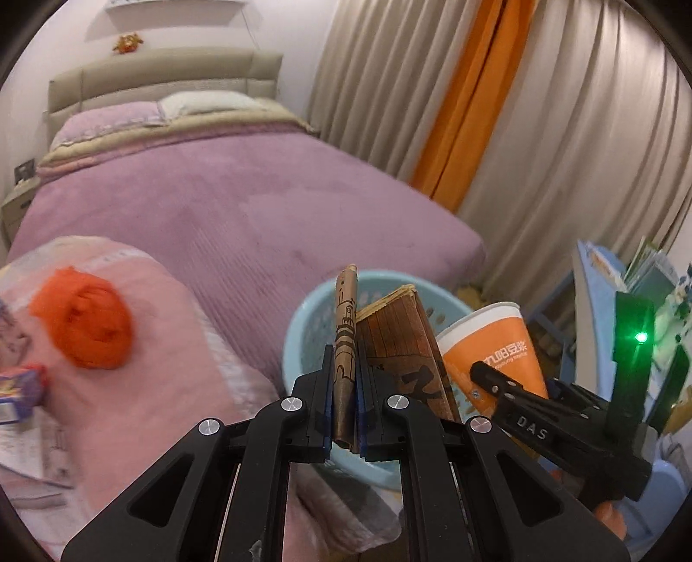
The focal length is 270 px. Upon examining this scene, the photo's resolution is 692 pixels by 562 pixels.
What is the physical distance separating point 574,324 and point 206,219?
6.235ft

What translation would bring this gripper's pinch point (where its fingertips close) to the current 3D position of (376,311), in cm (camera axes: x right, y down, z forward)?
(1.5, -2.3, 0.6)

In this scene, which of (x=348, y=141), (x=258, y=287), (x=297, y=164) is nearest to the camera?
(x=258, y=287)

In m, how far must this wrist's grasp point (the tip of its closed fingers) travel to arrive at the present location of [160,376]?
0.136

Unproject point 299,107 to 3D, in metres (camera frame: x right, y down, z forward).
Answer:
(-0.446, -1.682, 2.043)

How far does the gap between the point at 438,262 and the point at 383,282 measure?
1.672ft

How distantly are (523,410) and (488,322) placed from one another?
97mm

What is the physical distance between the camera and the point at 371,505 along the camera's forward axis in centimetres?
32.1

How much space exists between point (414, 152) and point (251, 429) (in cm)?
181.7

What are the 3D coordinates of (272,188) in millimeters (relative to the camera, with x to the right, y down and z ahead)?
(-245, -328, 813)

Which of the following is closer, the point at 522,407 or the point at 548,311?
the point at 522,407

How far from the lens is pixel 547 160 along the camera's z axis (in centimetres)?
99.9

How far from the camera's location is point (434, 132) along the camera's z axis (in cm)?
142.7

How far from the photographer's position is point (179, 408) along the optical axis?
13.8 centimetres

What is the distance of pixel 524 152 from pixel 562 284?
0.763 m

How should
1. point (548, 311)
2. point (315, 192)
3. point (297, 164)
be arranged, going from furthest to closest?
point (548, 311) → point (297, 164) → point (315, 192)

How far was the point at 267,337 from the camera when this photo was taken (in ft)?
1.378

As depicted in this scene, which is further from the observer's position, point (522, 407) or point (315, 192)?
point (315, 192)

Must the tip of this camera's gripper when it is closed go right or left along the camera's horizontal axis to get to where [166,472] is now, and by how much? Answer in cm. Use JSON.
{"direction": "left", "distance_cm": 4.4}

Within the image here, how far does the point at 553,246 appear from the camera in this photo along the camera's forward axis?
1.149m

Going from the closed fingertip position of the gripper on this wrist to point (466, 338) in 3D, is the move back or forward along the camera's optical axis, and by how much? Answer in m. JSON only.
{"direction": "forward", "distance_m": 0.083}

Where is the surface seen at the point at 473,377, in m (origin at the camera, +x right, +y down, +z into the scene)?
(0.106, 0.075, 0.196)

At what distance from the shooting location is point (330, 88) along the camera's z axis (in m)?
1.821

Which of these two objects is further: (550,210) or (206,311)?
(550,210)

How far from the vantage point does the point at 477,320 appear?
8.45 inches

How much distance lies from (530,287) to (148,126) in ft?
7.587

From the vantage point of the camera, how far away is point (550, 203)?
3.525 feet
